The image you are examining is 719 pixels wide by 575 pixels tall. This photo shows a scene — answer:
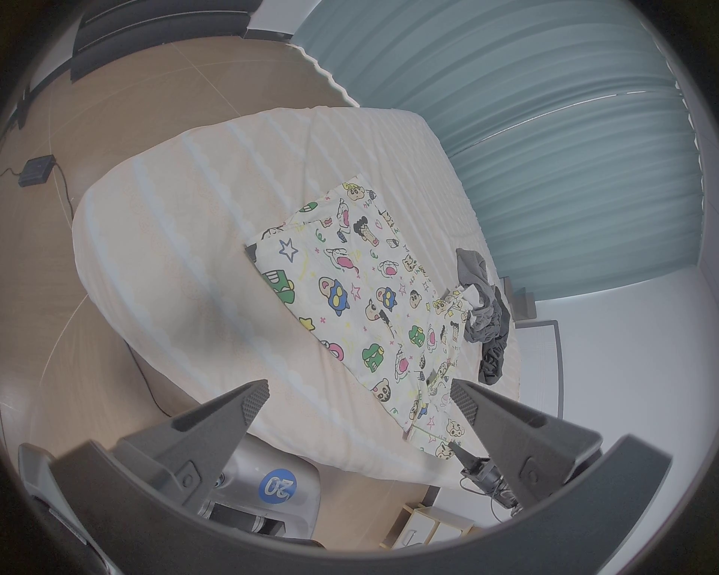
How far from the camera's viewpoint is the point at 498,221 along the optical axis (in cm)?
133.8

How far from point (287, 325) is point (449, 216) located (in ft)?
2.505

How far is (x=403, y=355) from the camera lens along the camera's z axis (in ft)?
1.123

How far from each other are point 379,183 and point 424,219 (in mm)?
203

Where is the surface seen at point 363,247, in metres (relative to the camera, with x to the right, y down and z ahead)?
(0.009, -0.073, 0.343)

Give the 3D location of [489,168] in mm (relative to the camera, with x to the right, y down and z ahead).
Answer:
(942, -863, 1098)

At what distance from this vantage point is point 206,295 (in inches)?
6.82

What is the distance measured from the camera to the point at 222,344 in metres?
0.177

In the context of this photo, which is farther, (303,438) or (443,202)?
(443,202)

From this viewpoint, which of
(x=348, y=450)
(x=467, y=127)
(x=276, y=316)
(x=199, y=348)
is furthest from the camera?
(x=467, y=127)

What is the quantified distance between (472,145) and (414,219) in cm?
116.0

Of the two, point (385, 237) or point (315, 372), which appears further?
point (385, 237)

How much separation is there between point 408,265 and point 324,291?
257 mm

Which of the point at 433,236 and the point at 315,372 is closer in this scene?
the point at 315,372

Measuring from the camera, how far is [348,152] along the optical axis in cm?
37.8

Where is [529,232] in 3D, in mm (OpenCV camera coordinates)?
(1406, -455, 1244)

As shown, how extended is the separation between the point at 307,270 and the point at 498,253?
1.902 m

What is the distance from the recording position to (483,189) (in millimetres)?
1230

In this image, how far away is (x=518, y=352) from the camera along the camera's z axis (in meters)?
1.169

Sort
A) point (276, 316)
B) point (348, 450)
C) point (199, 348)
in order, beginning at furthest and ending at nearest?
point (348, 450)
point (276, 316)
point (199, 348)

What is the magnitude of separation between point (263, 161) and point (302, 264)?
0.578ft

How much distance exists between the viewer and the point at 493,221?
1358mm

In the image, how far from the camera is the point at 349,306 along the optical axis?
27.5 cm
